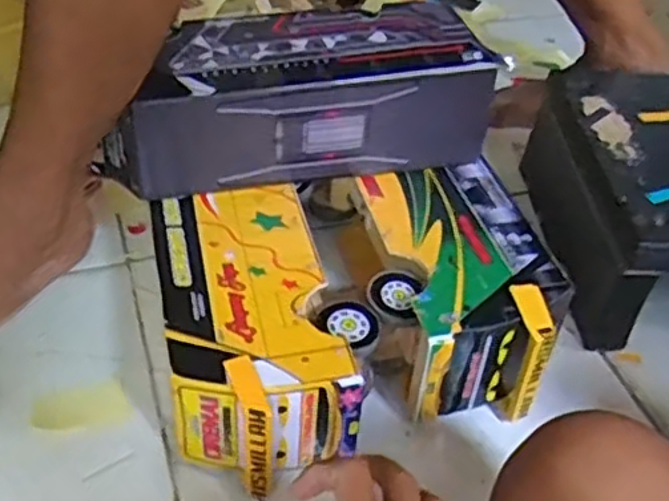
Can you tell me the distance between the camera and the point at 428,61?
0.707m

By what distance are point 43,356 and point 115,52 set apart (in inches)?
11.91

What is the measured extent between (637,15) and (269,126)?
48.6 centimetres

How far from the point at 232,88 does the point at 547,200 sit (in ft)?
1.285

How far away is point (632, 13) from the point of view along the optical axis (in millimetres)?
921

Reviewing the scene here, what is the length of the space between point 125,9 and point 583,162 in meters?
0.464

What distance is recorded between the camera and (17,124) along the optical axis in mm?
562

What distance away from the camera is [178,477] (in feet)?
2.054

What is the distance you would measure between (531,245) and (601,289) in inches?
3.40

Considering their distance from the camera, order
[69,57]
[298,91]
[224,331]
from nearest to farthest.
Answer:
[69,57]
[224,331]
[298,91]

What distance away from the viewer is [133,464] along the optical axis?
0.633 m

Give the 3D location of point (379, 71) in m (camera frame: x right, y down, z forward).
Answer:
(0.038, -0.154, 0.694)

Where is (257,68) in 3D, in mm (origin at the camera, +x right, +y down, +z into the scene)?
(-66, -156, 688)

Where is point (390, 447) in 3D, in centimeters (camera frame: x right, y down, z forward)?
(4.5, 16.1, 67.3)

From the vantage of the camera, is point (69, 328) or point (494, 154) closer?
point (69, 328)

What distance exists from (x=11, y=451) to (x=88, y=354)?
10.6cm

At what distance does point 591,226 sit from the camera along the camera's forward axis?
75.2cm

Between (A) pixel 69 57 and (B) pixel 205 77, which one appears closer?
(A) pixel 69 57

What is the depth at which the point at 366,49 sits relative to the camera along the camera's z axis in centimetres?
72.0

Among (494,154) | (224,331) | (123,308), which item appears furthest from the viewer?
(494,154)

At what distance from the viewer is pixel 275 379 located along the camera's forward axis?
1.878 ft

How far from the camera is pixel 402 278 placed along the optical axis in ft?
2.232

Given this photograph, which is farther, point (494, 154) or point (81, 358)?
point (494, 154)
